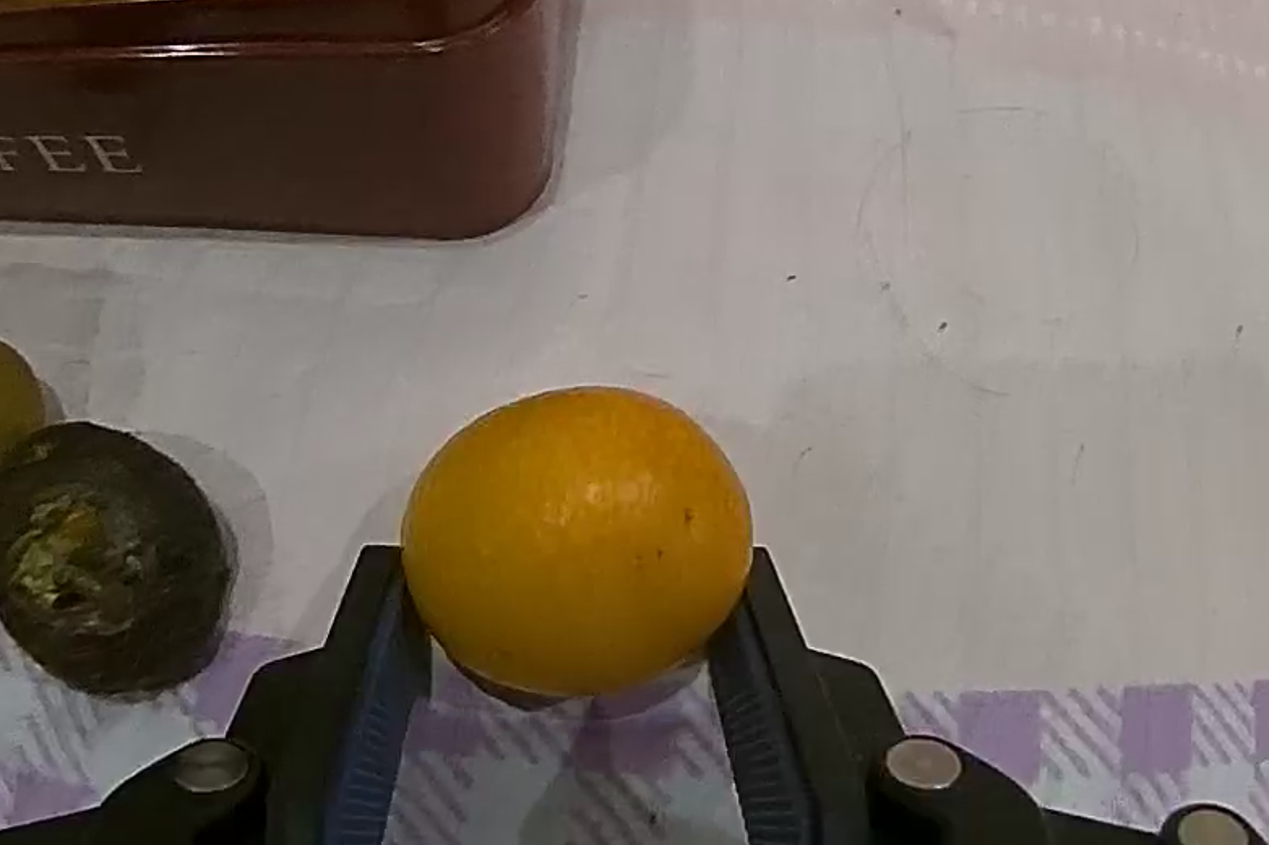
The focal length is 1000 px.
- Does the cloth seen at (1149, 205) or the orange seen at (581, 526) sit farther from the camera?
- the cloth
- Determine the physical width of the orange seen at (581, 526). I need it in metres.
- roughly 0.037 m
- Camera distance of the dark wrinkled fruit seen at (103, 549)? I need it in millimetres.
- roughly 113 mm
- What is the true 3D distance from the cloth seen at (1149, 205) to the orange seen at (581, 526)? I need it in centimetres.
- roughly 12.8 cm
